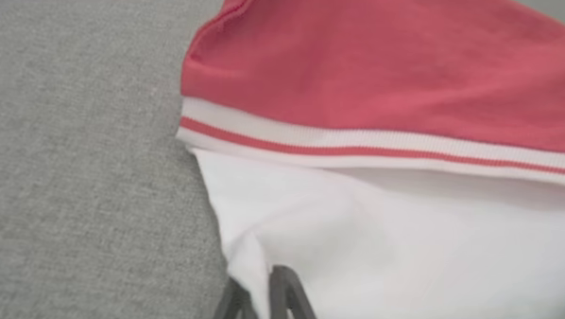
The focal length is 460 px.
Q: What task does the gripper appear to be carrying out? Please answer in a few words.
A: Handling or folding fabric
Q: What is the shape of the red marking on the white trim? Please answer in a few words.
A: A long, narrow stripe
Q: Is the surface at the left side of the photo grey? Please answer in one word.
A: Yes
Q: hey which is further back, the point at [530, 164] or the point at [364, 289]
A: the point at [530, 164]
